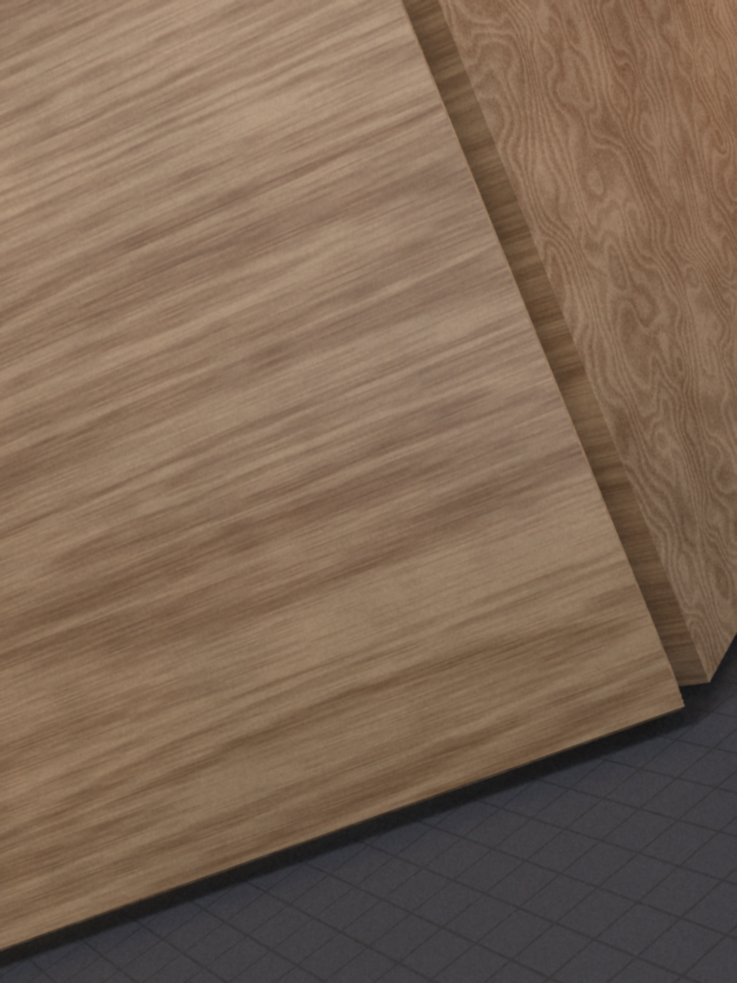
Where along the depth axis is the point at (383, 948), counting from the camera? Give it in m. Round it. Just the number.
0.25
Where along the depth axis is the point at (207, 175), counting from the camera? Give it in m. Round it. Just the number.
0.25
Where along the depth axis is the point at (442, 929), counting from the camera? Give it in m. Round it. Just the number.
0.25
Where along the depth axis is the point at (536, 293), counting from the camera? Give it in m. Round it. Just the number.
0.27
